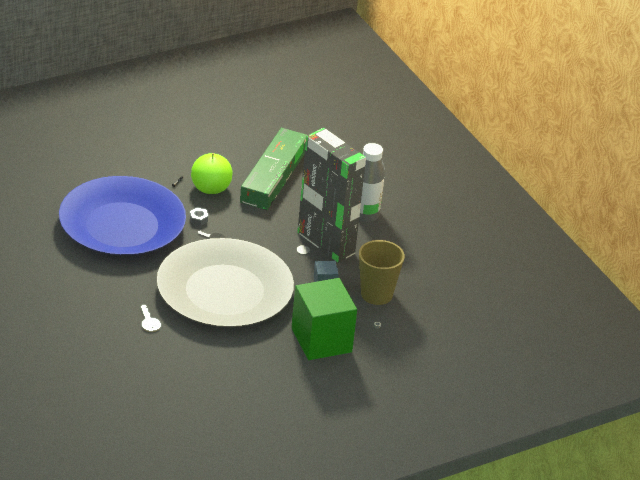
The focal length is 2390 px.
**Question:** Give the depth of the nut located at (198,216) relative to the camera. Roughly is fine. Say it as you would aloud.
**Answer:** three hundred seventy-seven centimetres

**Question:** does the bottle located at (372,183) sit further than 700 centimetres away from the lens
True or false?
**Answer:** false

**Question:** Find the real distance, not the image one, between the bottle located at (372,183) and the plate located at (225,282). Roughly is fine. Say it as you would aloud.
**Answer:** twenty-nine centimetres

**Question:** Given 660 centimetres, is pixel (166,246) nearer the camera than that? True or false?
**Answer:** true

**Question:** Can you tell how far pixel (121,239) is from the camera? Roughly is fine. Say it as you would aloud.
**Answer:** three hundred seventy centimetres

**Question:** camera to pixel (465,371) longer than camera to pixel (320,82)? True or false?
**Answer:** false

